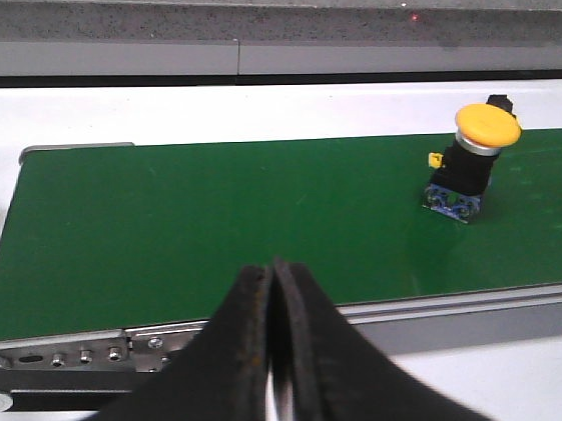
point x=93, y=123 or point x=323, y=255 nearer to camera
Return JSON.
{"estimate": "point x=323, y=255"}
point x=420, y=418 or point x=521, y=323 nearer to camera
Return JSON.
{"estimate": "point x=420, y=418"}
point x=156, y=257 or point x=292, y=63 nearer to camera
Return JSON.
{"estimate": "point x=156, y=257"}
